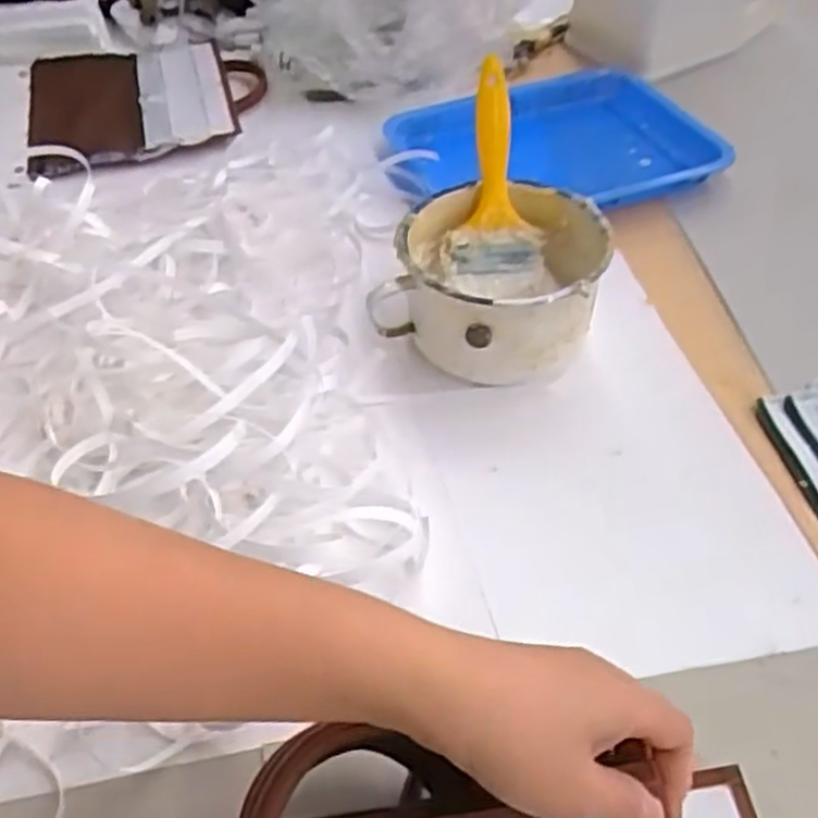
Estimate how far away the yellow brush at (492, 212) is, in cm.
60.9
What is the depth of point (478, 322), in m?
0.560
